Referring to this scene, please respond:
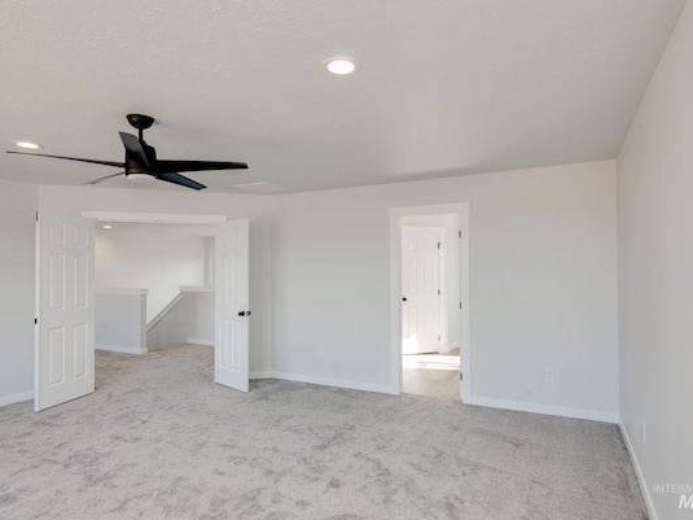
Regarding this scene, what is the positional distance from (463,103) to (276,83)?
106 centimetres

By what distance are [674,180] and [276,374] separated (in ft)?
15.0

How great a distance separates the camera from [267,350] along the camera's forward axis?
17.8ft

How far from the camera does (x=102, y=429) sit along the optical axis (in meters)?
3.67

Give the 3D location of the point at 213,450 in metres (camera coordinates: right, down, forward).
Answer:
(-1.02, 1.45, 3.26)

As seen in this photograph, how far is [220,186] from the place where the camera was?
15.7ft

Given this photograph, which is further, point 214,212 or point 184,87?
point 214,212

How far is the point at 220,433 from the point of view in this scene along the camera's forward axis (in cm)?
360

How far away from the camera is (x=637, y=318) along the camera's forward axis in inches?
113

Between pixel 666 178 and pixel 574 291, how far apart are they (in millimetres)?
2202

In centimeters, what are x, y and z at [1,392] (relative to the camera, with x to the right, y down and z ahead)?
(-356, 136, 436)

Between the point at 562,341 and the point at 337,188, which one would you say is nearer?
the point at 562,341

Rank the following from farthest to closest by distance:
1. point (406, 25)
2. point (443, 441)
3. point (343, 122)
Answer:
point (443, 441)
point (343, 122)
point (406, 25)

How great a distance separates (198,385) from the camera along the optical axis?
16.5 feet

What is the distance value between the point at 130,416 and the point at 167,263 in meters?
6.53

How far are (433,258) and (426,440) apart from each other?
3870 millimetres

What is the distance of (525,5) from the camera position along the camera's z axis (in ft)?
5.03

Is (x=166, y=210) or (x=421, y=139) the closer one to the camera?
(x=421, y=139)

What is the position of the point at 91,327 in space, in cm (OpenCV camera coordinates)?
(-288, 76, 478)

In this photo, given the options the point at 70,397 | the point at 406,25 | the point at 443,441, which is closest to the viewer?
the point at 406,25

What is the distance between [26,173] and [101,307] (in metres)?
3.79

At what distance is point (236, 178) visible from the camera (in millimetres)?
4361

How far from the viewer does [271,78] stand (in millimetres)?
2089
